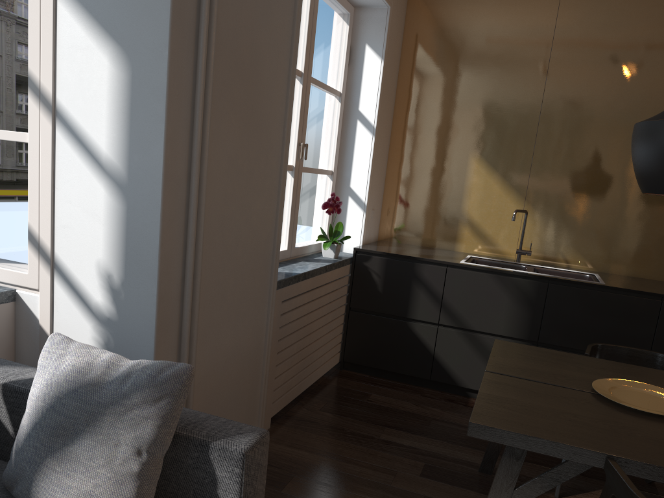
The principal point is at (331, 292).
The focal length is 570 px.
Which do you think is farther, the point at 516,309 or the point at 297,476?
the point at 516,309

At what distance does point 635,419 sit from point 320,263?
2063 millimetres

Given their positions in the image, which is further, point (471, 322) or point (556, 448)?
point (471, 322)

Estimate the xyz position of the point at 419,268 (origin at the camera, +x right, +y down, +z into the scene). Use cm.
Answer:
(58, -16, 380)

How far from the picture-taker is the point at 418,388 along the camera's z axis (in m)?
3.92

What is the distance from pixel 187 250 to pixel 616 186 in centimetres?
319

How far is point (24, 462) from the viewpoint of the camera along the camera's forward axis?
4.70 ft

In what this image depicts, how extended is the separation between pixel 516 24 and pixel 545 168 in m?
1.02

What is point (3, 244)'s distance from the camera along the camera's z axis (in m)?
37.1

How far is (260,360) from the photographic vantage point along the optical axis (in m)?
2.84

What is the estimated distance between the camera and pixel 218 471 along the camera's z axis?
149 centimetres

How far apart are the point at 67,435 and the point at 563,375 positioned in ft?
5.87

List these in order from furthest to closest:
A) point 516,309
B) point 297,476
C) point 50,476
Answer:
1. point 516,309
2. point 297,476
3. point 50,476

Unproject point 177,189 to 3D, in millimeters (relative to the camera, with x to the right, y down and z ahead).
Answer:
(-525, -348, 1946)

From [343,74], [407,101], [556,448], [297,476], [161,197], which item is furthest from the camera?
[407,101]

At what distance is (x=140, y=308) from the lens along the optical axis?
1.97 metres

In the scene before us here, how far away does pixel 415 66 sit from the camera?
4283 millimetres

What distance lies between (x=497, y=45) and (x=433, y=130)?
2.36 ft

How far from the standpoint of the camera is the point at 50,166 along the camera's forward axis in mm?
2000

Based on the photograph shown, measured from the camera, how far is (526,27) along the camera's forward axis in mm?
3994

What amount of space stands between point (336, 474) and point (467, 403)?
138 centimetres

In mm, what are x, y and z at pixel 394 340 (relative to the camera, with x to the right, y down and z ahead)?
(429, 329, 3930)

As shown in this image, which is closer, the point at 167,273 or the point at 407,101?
the point at 167,273
